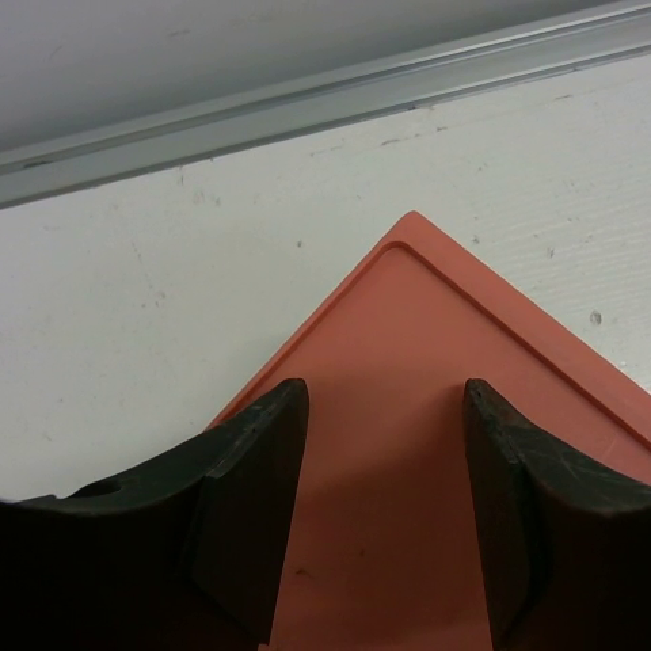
Prompt: Would the tool's pointing direction hit within 2.2cm of the metal rail at <372, 82>?
(A) Yes
(B) No
Response: (B)

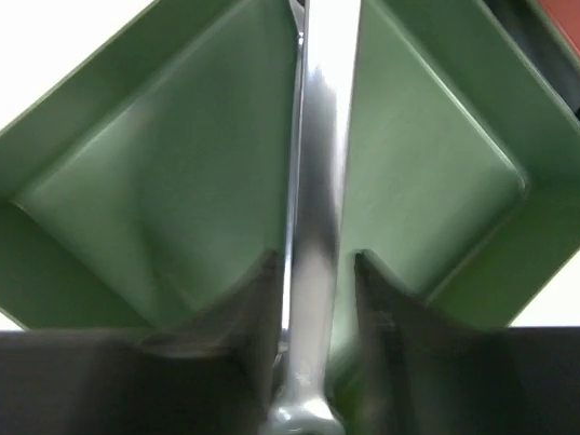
Prompt: Would the tool's pointing direction hit within 4.9cm of the orange-red drawer at <561, 28>?
(A) No
(B) Yes
Response: (A)

